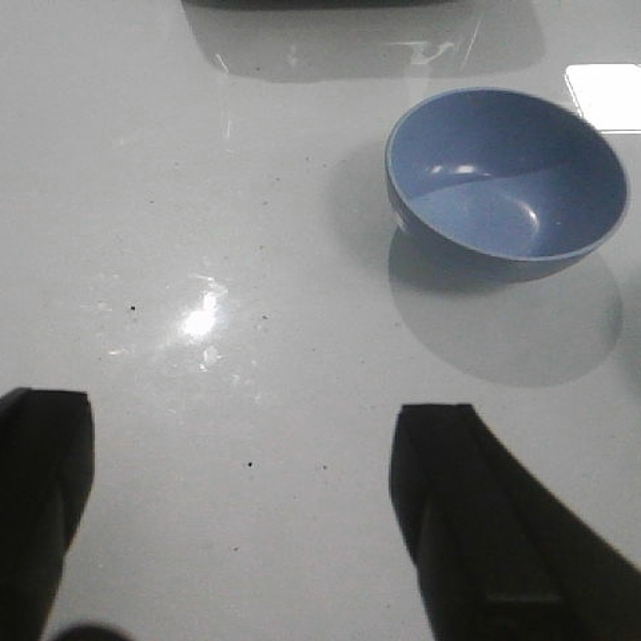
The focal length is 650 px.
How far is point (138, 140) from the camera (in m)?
0.47
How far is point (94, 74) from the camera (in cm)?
50.9
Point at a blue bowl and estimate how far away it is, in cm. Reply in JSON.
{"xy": [508, 187], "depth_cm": 43.2}
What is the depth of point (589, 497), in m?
0.33
